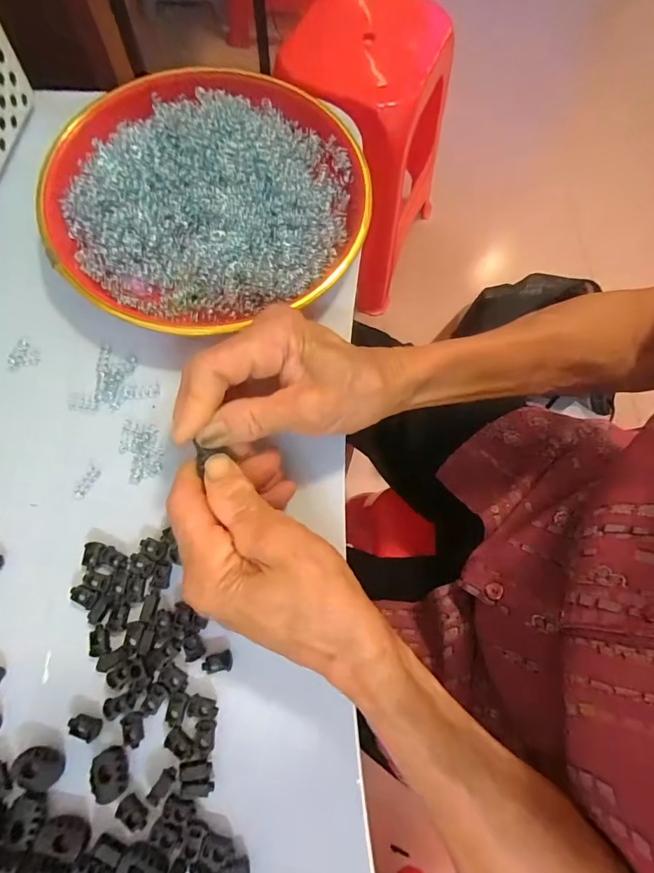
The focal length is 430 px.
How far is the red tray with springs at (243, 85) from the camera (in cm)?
29.7
